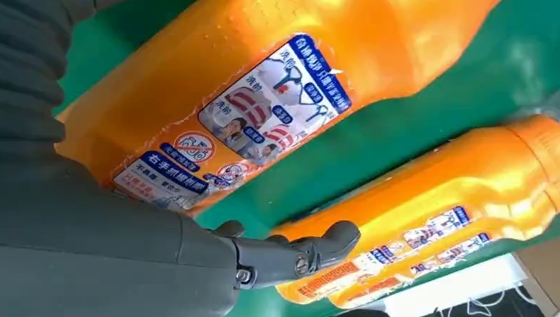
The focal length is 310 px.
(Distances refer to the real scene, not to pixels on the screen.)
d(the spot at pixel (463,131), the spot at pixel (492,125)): 1 inch
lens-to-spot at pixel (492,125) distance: 10 inches
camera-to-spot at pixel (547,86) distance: 9 inches
